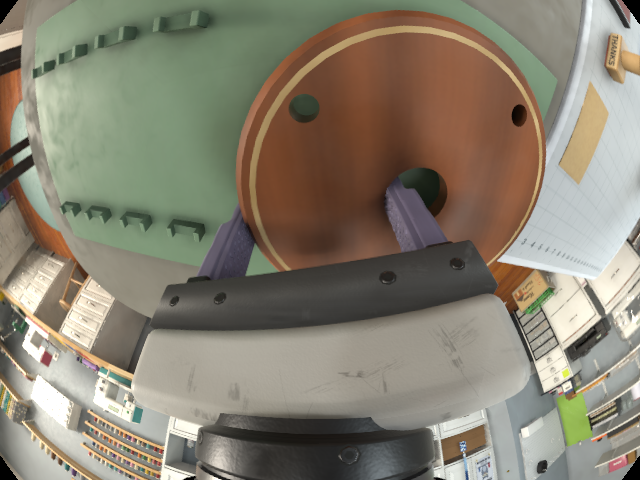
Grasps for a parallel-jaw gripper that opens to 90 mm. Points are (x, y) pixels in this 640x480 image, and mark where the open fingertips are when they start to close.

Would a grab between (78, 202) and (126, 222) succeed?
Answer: No

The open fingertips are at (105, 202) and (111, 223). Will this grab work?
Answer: Yes

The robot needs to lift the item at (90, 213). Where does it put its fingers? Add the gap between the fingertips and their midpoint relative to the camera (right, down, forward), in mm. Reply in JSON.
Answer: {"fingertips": [[96, 226], [109, 199]], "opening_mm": 58, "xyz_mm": [-225, -27, 164]}

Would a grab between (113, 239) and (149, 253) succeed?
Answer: No

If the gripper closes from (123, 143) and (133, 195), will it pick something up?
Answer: No

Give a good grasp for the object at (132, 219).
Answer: [[118, 212], [159, 225]]

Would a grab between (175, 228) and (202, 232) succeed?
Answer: No

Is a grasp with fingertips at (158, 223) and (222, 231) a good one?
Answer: Yes

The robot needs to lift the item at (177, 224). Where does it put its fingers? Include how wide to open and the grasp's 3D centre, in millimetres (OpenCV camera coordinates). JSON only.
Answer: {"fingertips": [[185, 211], [191, 241]], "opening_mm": 33, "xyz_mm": [-114, -11, 179]}

